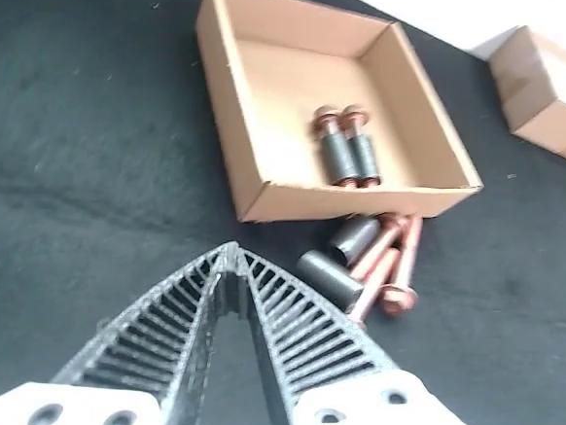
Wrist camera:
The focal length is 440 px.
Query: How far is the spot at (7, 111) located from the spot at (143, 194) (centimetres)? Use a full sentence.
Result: The distance separating the spot at (7, 111) and the spot at (143, 194) is roughly 7.4 cm.
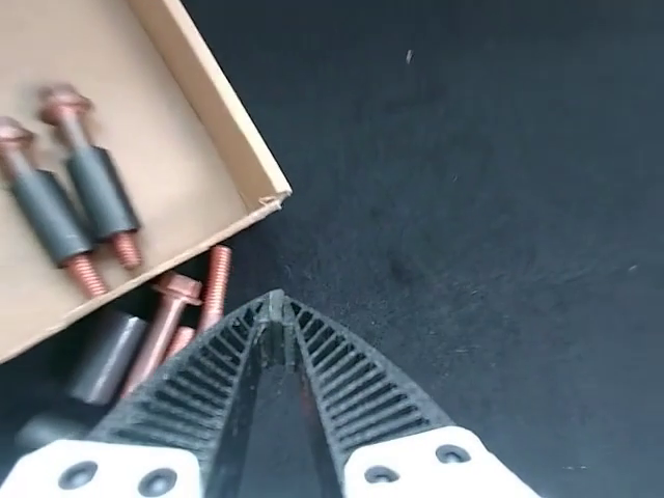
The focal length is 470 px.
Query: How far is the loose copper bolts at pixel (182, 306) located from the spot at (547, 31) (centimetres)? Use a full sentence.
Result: The distance separating the loose copper bolts at pixel (182, 306) and the spot at (547, 31) is roughly 22.1 cm.
